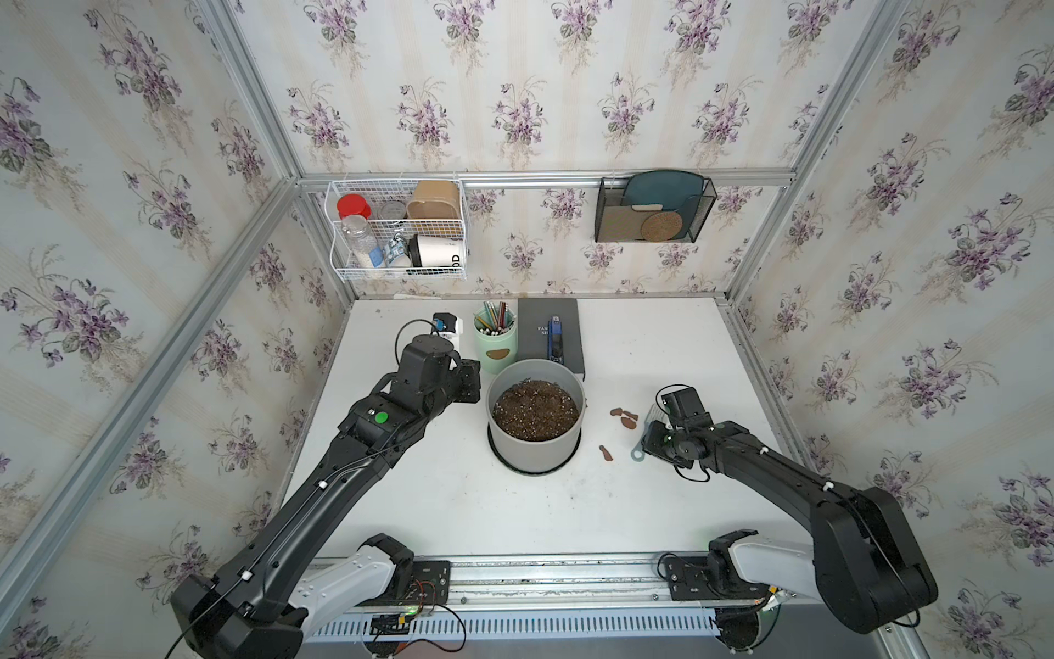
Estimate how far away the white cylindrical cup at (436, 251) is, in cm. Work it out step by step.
True size ≈ 13.7 cm
Opposite edges: (406, 251), (466, 251)
Apparent size = 466 - 406 = 60 px
Focal length ≈ 400 px
Depth = focal length · true size / apparent size = 400 · 13.7 / 60 = 91.3 cm
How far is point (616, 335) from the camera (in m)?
1.12
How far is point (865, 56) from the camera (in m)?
0.77
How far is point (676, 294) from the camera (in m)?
1.27
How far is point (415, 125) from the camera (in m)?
0.90
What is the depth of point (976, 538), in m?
0.63
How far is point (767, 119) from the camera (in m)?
0.89
